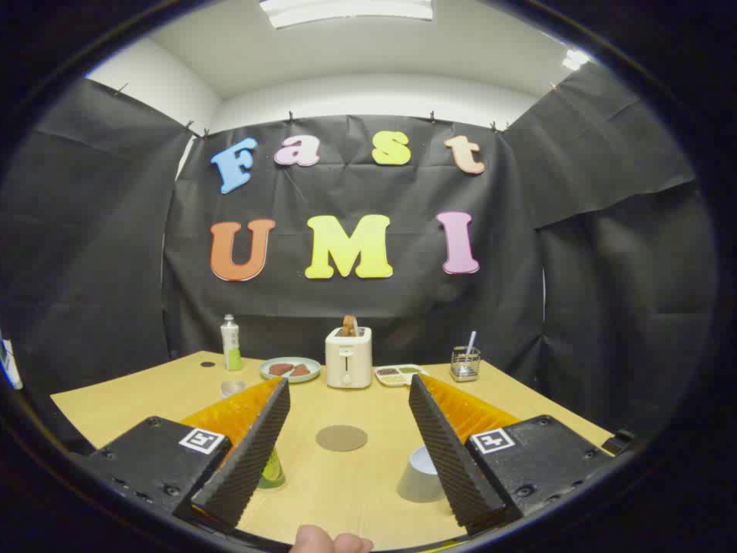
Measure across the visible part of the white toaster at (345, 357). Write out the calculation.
Actual size: about 12.2 cm
Opposite edges: (325, 358), (371, 356)
Apparent size = sqrt((371 - 325)^2 + (358 - 356)^2) = 46 px
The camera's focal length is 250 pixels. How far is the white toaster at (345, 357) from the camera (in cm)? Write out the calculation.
Depth = focal length * actual size / apparent size = 250 * 12.2 / 46 = 66.3 cm
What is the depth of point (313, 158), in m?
1.031
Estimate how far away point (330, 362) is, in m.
0.643
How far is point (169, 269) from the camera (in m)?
0.960
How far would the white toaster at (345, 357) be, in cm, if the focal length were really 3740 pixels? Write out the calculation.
Depth = focal length * actual size / apparent size = 3740 * 12.2 / 46 = 991.9 cm
